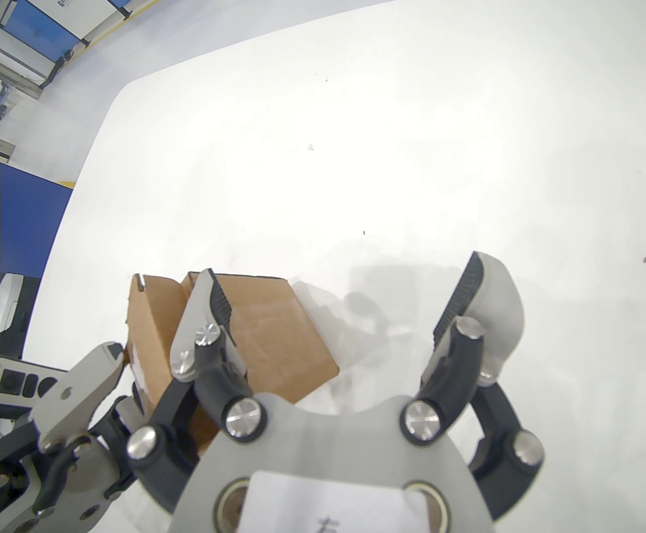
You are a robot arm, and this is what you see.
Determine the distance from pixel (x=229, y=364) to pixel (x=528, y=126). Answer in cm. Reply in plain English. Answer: They're about 23.3 centimeters apart.
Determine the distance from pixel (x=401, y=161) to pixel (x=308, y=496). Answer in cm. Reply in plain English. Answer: They're about 20.5 centimeters apart.
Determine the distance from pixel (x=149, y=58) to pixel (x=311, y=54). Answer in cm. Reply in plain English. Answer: They're about 309.5 centimeters apart.
